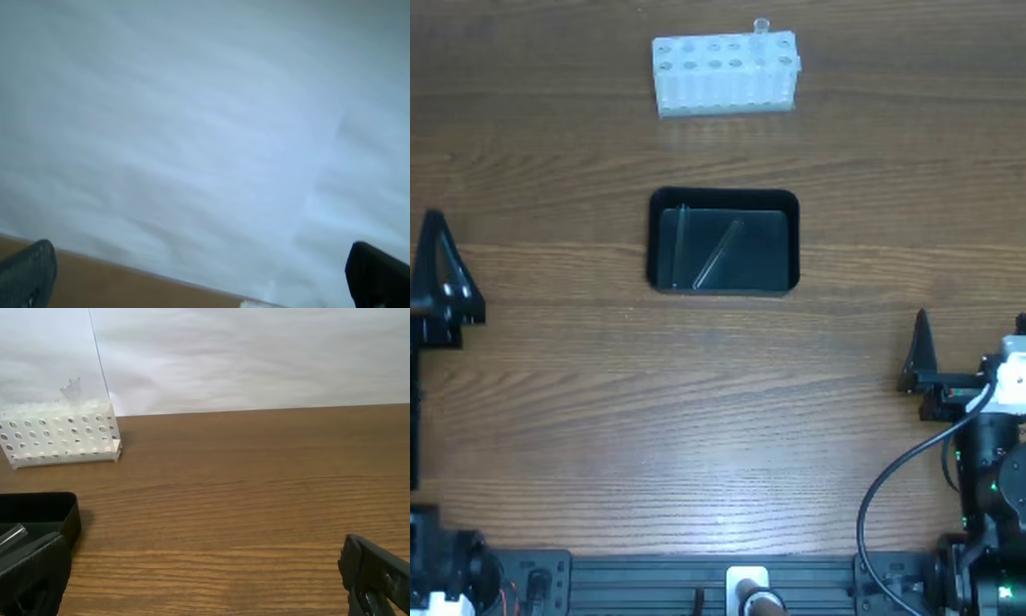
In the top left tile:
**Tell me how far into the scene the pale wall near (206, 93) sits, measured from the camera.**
59.7 cm or so.

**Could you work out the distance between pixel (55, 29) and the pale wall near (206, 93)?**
Approximately 31.1 cm.

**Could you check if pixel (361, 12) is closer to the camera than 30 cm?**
No

